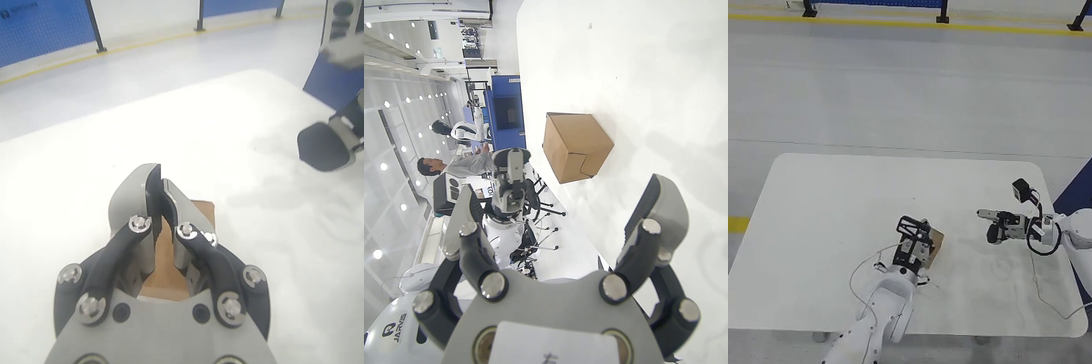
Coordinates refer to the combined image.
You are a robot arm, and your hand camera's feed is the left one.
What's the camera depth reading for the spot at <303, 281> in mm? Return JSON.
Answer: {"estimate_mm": 222}
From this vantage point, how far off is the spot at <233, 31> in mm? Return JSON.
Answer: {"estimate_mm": 2652}
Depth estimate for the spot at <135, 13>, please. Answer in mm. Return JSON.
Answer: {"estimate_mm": 2239}
